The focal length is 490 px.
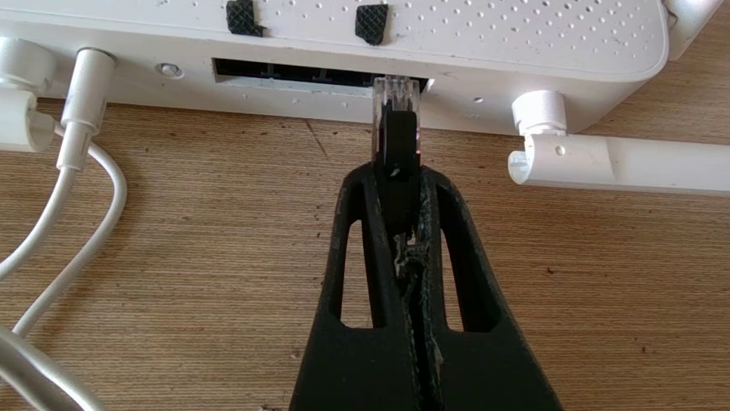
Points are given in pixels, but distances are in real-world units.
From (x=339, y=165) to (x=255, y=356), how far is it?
0.060 meters

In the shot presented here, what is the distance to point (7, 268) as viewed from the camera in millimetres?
111

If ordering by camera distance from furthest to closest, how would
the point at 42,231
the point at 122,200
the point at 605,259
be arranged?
the point at 605,259, the point at 122,200, the point at 42,231

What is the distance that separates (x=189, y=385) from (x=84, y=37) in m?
0.090

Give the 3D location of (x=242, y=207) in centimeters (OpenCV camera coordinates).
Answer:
(-3.6, 0.1, 14.2)

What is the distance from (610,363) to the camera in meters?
0.144

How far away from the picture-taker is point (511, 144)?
0.544ft

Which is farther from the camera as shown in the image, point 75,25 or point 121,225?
point 121,225

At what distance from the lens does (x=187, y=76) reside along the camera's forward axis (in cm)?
13.3

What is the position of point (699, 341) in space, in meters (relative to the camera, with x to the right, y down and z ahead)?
(0.101, 0.041, 0.151)

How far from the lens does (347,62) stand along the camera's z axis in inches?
5.04

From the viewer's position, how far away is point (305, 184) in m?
0.147

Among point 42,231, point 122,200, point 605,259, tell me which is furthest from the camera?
point 605,259

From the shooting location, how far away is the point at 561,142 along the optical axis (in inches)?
5.35

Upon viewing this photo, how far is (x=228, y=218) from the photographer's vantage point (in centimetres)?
14.0

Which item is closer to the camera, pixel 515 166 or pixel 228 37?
pixel 228 37

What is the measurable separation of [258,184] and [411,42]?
0.194 ft

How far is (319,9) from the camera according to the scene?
0.412 ft

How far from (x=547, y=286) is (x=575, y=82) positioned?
0.197ft

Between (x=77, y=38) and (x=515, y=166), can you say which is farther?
(x=515, y=166)

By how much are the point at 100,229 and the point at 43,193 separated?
21 millimetres

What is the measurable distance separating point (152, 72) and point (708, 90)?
0.195 meters

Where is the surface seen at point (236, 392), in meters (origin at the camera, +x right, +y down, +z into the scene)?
(-0.033, 0.047, 0.124)
